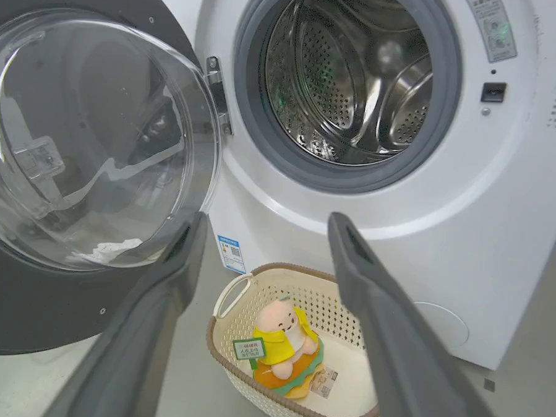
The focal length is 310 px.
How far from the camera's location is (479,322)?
0.490m

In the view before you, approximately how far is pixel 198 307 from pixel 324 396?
361 millimetres

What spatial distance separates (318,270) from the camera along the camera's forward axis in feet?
2.039

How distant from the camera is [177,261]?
88 mm

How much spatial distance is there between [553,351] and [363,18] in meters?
0.783

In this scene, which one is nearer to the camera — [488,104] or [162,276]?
[162,276]

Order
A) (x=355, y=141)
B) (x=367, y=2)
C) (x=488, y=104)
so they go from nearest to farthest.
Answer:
1. (x=488, y=104)
2. (x=367, y=2)
3. (x=355, y=141)

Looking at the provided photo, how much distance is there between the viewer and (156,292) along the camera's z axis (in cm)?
7.8

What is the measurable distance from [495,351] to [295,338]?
1.069 ft

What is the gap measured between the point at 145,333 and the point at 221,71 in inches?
20.95

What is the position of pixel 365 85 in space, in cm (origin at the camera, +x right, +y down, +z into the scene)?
(21.9, -31.0, 77.2)

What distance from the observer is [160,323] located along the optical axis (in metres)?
0.073

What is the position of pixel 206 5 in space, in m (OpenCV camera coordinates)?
(-0.113, -0.322, 0.464)

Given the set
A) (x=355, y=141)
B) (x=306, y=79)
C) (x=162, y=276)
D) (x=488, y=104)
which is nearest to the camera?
(x=162, y=276)

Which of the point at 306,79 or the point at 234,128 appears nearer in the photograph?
the point at 234,128

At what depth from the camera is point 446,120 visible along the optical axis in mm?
384

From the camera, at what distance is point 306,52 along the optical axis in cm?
74.6

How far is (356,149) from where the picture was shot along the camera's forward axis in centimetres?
86.4

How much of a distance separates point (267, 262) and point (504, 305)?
0.433 meters

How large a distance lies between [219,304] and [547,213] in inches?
19.07

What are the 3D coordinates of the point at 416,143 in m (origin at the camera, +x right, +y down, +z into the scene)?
(0.186, -0.088, 0.418)

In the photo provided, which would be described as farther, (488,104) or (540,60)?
(488,104)

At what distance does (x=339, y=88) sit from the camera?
2.616 feet
